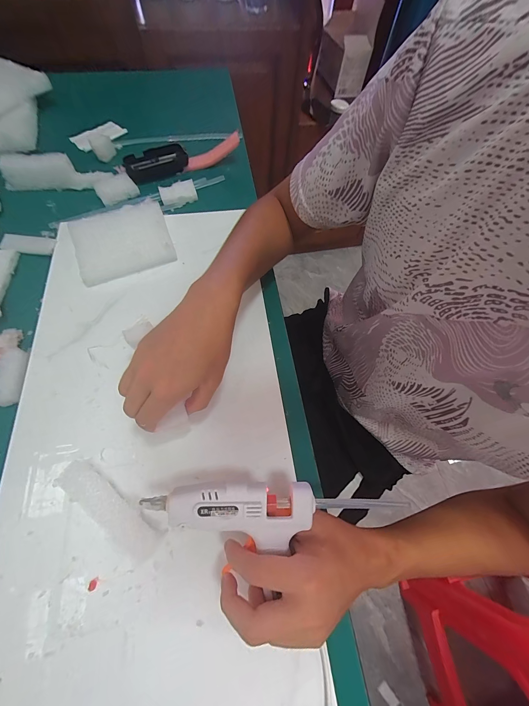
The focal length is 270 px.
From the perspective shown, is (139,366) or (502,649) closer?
(139,366)

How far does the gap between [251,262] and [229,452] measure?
207 millimetres

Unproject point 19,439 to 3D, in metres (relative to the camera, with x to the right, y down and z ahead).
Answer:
(-0.262, 0.093, 0.288)

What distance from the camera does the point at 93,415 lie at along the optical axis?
306 millimetres

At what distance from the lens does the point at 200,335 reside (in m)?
0.225

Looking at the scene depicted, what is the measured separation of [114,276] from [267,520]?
0.364 m

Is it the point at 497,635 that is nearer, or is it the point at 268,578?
the point at 268,578

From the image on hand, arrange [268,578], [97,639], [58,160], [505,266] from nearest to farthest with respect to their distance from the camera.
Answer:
1. [505,266]
2. [268,578]
3. [97,639]
4. [58,160]

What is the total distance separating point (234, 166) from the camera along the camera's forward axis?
1.671 feet

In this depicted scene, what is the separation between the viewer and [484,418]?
0.756 feet

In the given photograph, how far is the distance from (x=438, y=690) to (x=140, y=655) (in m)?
1.012

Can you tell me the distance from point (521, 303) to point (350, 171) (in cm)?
18.9

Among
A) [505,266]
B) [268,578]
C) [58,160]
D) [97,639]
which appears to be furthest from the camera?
[58,160]

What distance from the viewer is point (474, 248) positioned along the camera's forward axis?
173 mm

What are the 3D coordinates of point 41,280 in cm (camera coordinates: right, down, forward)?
(-32.4, -10.6, 38.9)

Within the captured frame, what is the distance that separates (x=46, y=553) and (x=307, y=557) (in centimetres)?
24.1

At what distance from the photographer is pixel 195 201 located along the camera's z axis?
47.7cm

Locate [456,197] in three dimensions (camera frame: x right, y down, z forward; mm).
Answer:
(131, -105, 182)

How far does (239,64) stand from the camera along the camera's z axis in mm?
671

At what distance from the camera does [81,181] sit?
460 millimetres

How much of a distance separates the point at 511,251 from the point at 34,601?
1.481 feet

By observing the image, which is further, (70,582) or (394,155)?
(70,582)

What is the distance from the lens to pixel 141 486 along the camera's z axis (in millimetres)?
277
